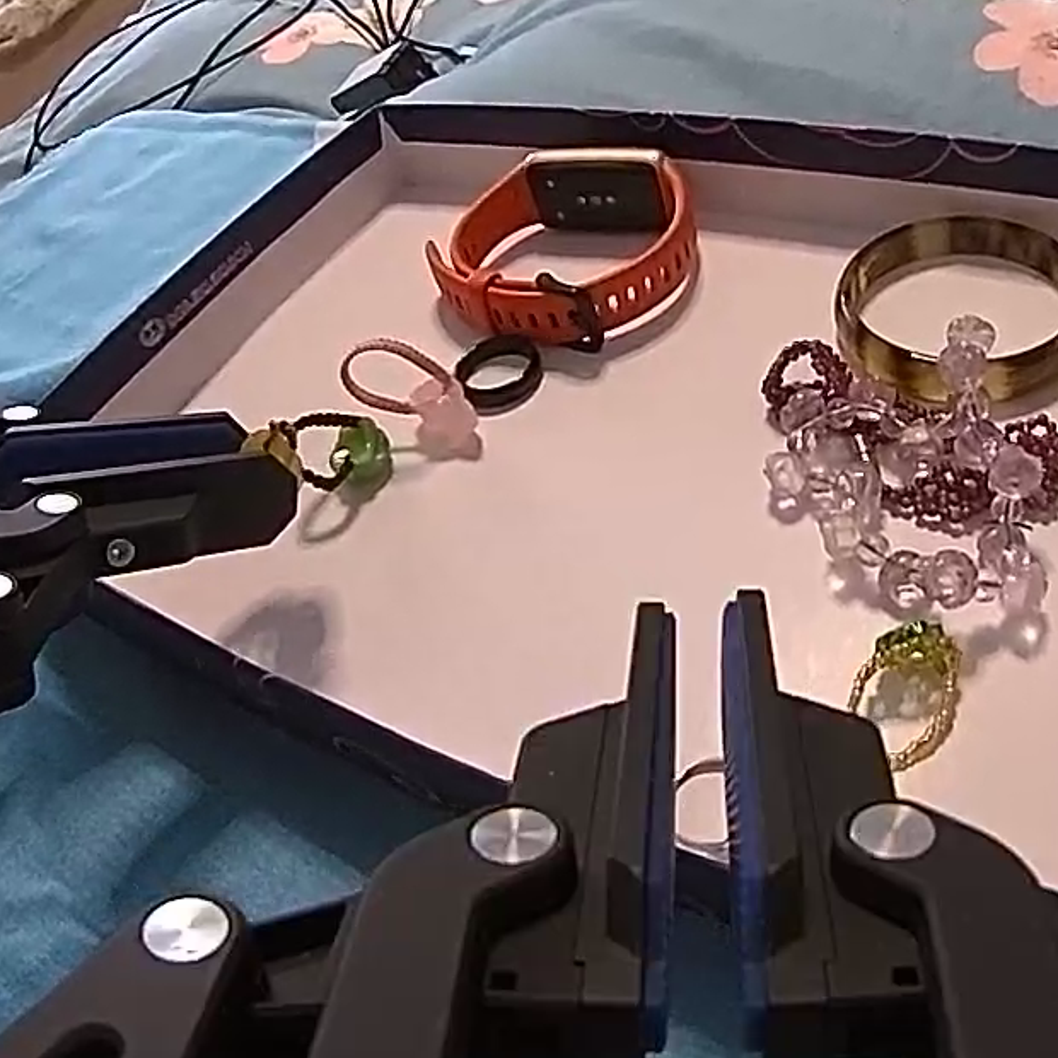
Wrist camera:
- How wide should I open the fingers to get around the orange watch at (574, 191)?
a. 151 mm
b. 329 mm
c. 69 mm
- c. 69 mm
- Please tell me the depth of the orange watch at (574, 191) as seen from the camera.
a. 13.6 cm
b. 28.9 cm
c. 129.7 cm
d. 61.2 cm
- b. 28.9 cm
